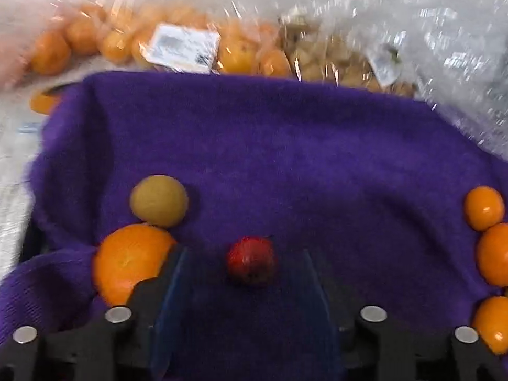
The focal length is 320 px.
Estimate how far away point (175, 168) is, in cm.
18.9
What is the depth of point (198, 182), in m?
0.185
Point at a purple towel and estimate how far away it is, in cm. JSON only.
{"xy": [362, 177], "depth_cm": 20.7}
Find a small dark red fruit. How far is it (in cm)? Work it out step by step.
Position in the image: (251, 262)
Edge pixels: (227, 261), (275, 261)
Apparent span = 275 - 227 = 48 px
Actual span ≈ 2.2 cm
Depth = focal length × actual span / apparent span = 320 × 2.2 / 48 = 14.7 cm
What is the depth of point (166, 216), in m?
0.150
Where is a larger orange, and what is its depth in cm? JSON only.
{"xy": [132, 255], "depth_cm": 12.0}
